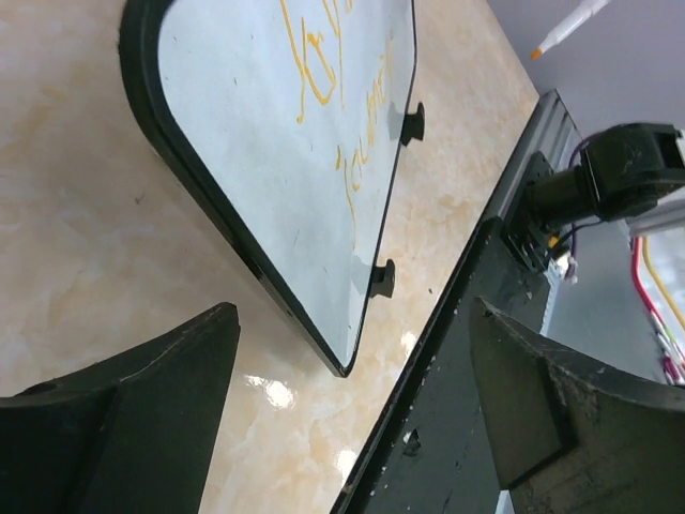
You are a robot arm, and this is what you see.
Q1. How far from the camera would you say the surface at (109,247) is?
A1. 19.8 centimetres

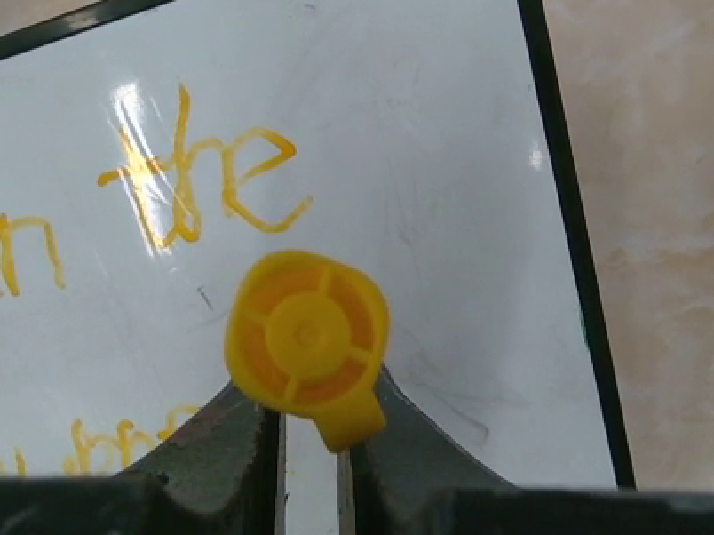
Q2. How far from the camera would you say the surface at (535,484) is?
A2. 22.0 centimetres

